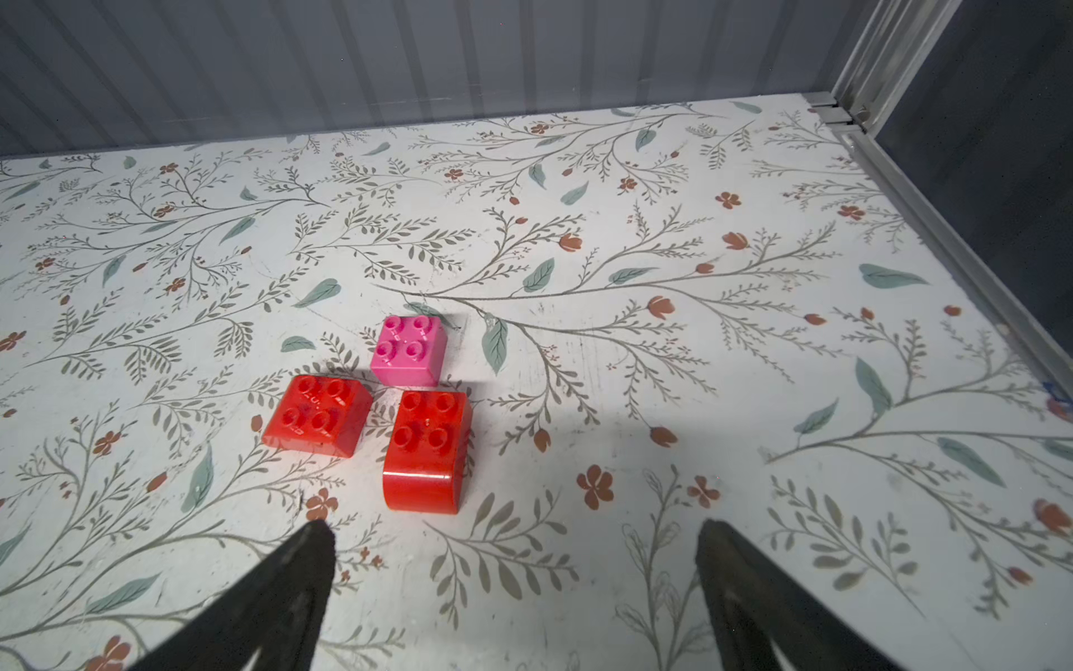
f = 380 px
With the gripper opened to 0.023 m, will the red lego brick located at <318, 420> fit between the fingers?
No.

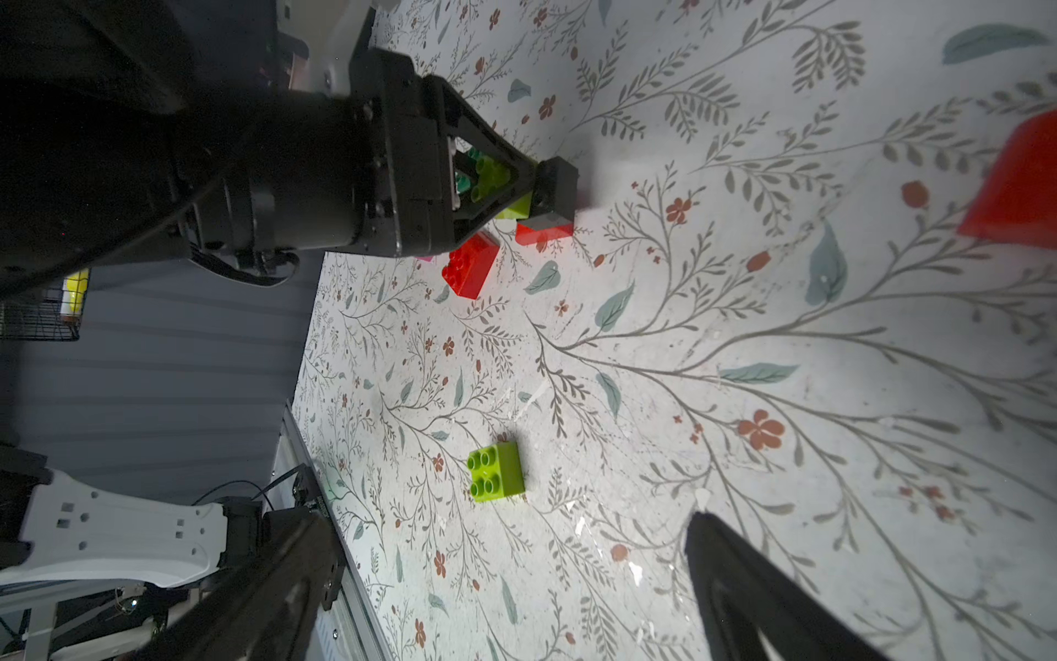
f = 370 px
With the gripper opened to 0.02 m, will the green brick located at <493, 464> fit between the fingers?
No.

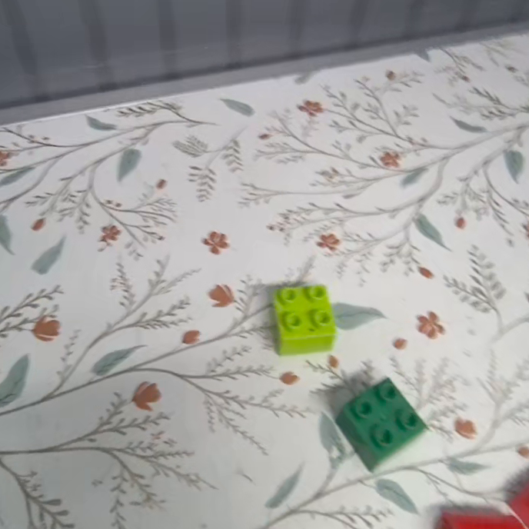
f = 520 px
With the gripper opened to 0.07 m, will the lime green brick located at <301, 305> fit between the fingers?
Yes.

